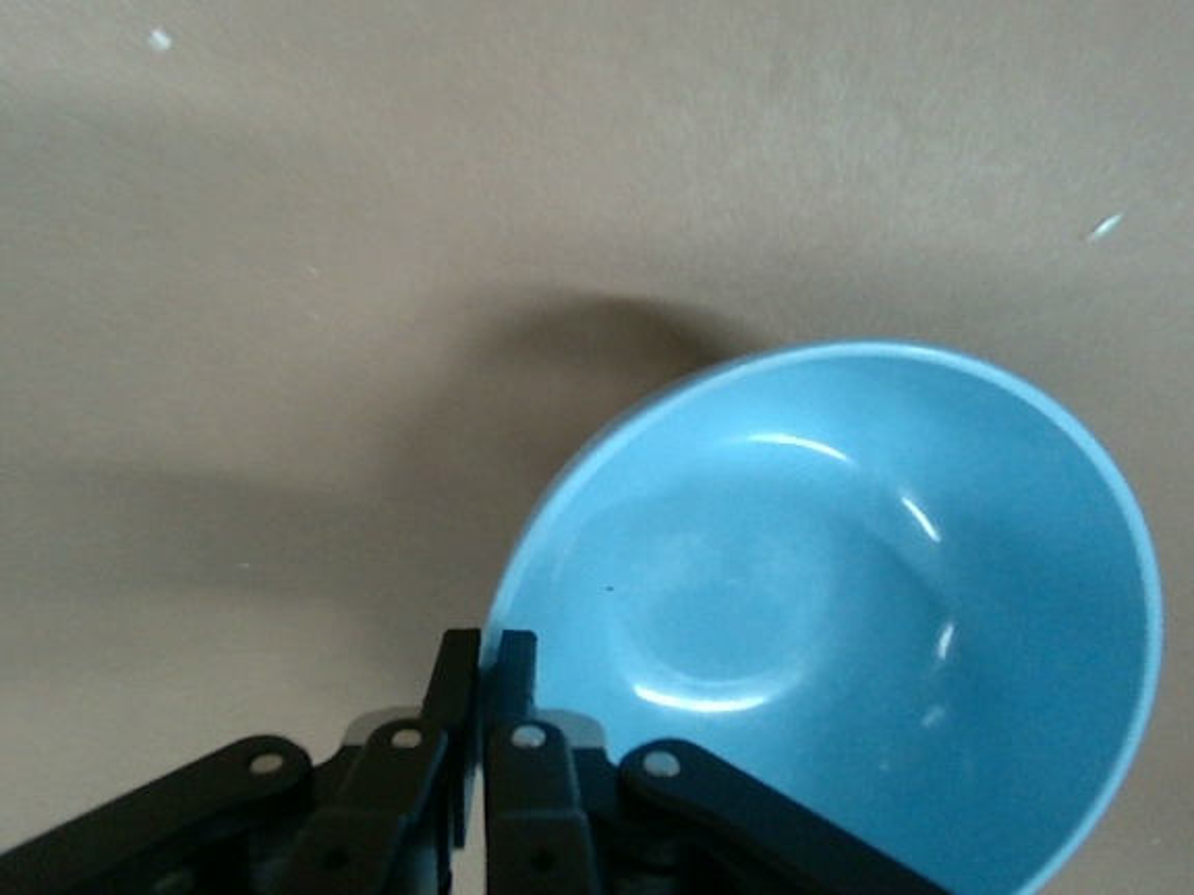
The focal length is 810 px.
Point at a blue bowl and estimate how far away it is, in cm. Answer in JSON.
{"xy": [855, 568], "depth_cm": 19.5}
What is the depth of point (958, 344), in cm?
20.7
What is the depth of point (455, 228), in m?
0.186
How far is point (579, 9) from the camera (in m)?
0.175
